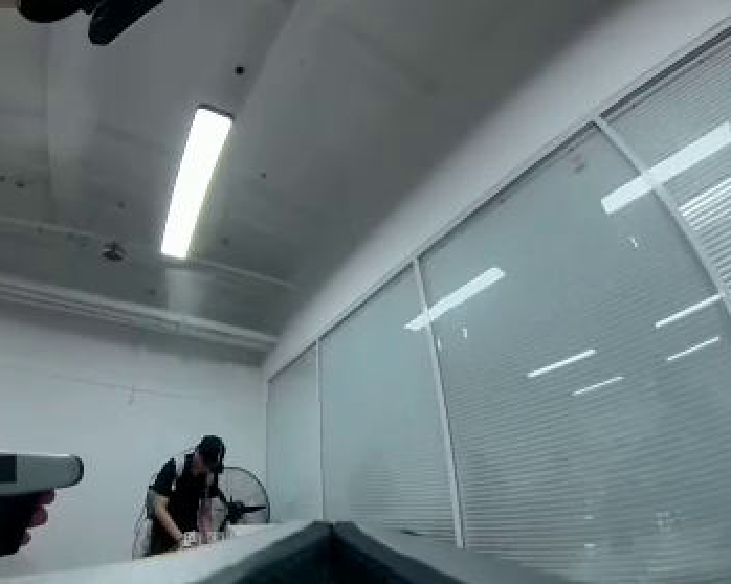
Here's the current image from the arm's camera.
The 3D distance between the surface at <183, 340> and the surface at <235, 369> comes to 2.2 ft.
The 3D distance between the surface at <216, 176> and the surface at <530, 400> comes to 9.4 ft.
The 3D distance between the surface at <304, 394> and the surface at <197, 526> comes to 4.3 ft.
